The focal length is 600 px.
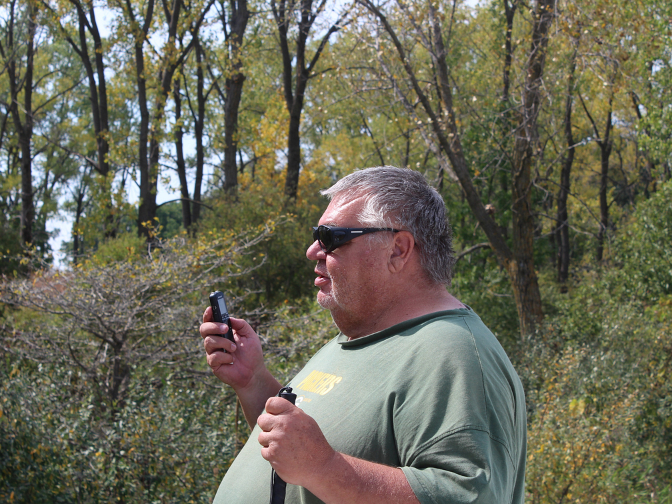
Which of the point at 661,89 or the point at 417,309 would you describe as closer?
the point at 417,309

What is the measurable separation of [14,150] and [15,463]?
27.9 m

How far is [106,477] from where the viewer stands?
12.5ft

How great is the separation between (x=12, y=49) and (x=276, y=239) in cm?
1261

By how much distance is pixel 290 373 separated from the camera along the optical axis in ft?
17.7

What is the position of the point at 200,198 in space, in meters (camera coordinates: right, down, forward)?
(-5.30, -2.10, 23.37)

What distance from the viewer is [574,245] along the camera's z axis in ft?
99.6

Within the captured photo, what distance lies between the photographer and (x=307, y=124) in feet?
83.1

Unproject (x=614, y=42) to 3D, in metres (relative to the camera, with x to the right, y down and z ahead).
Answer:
(3.62, -2.73, 7.87)

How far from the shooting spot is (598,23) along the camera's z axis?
768 cm

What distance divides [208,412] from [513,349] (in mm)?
6628

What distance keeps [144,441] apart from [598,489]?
3.35 metres

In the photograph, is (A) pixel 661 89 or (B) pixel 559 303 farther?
(A) pixel 661 89

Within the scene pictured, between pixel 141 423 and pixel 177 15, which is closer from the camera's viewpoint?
pixel 141 423

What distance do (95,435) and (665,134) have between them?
561 inches

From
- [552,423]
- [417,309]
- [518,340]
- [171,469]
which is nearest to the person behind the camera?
[417,309]

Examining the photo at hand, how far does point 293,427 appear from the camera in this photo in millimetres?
1380

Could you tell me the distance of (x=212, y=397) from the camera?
5.10 meters

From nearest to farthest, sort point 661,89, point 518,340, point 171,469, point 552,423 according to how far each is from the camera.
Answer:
point 171,469 < point 552,423 < point 518,340 < point 661,89

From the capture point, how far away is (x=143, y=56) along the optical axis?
39.2ft

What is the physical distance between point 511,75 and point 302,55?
464cm

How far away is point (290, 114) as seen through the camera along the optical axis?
13.8 m

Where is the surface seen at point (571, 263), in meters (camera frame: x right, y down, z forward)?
(10.75, 0.53, 27.56)
